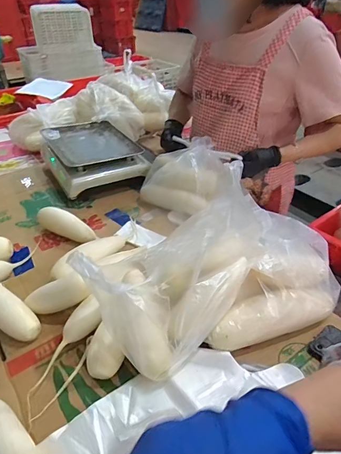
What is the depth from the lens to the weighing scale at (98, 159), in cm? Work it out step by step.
Edge pixels: (41, 155), (155, 155)
Physical size across the view: about 36.0 cm
Size in the image = 155 - 41 = 114 px
Focal length: about 350 px
Distance from the camera = focal length * physical size / size in the image = 350 * 36.0 / 114 = 110.5 cm
